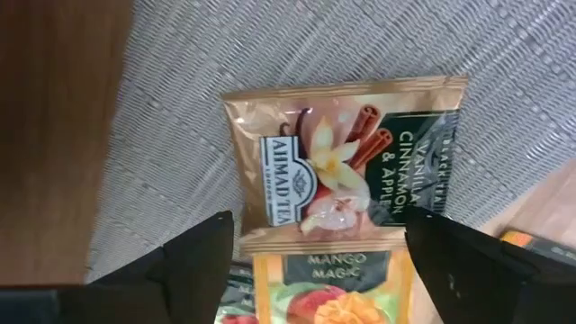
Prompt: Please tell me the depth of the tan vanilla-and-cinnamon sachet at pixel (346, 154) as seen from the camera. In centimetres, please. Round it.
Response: 9 cm

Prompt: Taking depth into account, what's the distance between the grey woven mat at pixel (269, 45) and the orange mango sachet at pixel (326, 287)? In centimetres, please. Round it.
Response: 9 cm

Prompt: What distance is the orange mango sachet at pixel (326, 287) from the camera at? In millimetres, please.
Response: 109 mm

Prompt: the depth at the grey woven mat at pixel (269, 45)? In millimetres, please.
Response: 91 mm

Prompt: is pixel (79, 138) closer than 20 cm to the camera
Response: yes

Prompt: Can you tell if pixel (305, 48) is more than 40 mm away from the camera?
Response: yes

